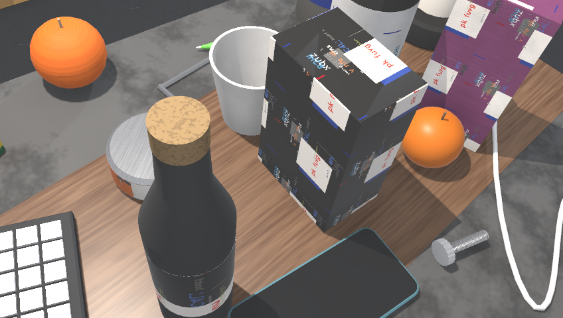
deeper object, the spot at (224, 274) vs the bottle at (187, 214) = the spot at (224, 274)
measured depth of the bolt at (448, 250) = 46 centimetres
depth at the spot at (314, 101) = 39 centimetres
